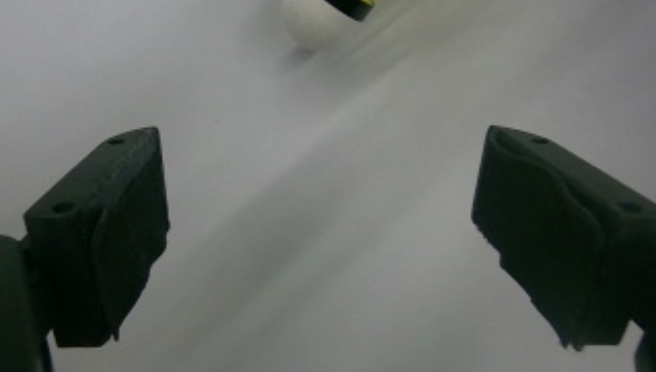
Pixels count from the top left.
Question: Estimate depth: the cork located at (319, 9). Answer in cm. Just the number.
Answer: 14.6

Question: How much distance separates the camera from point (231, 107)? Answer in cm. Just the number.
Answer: 15.9

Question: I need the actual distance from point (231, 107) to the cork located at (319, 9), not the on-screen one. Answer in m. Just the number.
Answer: 0.046

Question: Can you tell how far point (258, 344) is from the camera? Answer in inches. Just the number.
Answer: 5.9

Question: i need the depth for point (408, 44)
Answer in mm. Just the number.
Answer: 173

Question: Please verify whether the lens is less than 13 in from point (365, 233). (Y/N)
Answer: Y.

